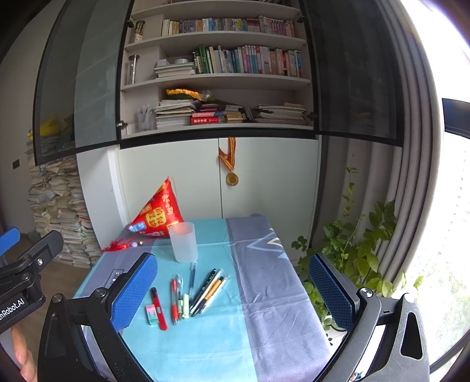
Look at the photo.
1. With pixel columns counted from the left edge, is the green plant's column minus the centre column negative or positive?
positive
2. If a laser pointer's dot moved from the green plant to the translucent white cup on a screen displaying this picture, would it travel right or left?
left
